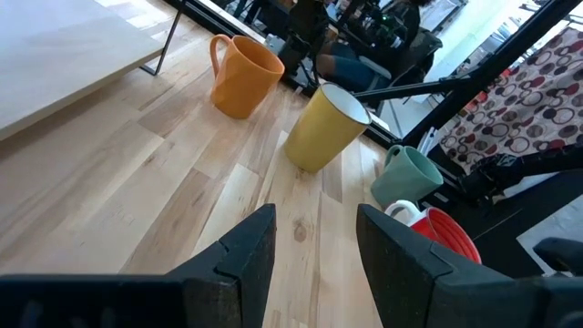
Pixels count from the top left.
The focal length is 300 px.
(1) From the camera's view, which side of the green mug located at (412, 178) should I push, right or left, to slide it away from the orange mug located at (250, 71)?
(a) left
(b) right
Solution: (a) left
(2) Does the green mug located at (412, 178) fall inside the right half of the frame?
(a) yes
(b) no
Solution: (a) yes
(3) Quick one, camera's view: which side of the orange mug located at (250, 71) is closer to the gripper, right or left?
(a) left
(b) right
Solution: (b) right
